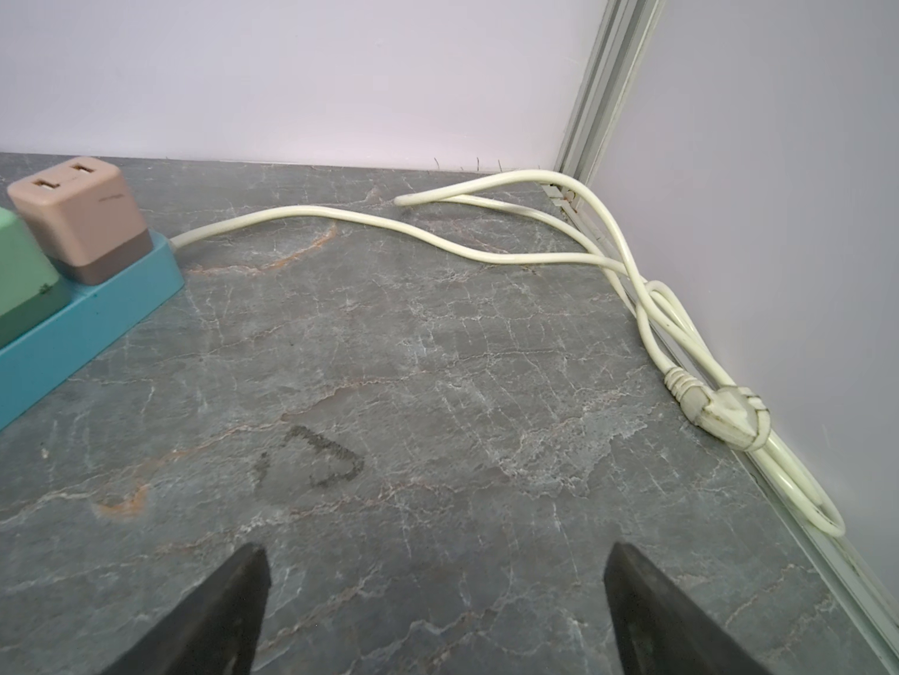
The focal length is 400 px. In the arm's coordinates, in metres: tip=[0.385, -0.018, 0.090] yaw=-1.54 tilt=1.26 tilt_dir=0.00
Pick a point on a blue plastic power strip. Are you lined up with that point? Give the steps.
Blue plastic power strip: pixel (17, 379)
Spot straight below the gripper: (410, 642)
Offset right in the picture ≈ -0.181 m
Offset up in the picture ≈ 0.086 m
Picture right, in the arm's axes = (cos(yaw), sin(yaw)) = (cos(-1.54), sin(-1.54)) = (0.031, -1.000)
Picture up, in the arm's axes = (-sin(yaw), cos(yaw)) = (1.000, 0.031)
Move = offset right * picture right + offset up * picture up = -0.181 * (0.031, -1.000) + 0.086 * (1.000, 0.031) = (0.080, 0.184) m
Goal = tip + move = (0.385, -0.018) + (0.080, 0.184) = (0.465, 0.166) m
Distance to move = sqrt(0.080^2 + 0.184^2) = 0.201 m
Lined up (within 0.02 m)? 0.201 >= 0.02, so no
